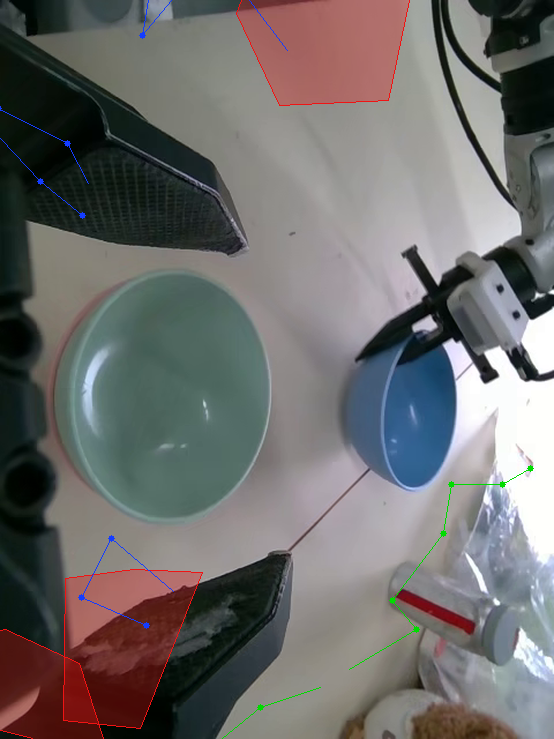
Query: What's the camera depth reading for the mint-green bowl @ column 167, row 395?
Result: Approx. 26.9 centimetres.
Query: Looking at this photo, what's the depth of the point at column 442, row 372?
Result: Approx. 42.1 centimetres.
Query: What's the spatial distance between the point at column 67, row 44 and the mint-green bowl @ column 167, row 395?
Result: Approx. 20.3 centimetres.
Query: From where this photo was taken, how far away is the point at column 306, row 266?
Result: Approx. 35.9 centimetres.
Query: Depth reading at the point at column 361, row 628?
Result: Approx. 44.4 centimetres.
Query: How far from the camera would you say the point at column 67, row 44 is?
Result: Approx. 24.8 centimetres.
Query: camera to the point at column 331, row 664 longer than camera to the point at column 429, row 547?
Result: No.
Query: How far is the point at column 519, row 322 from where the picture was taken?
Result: Approx. 29.4 centimetres.
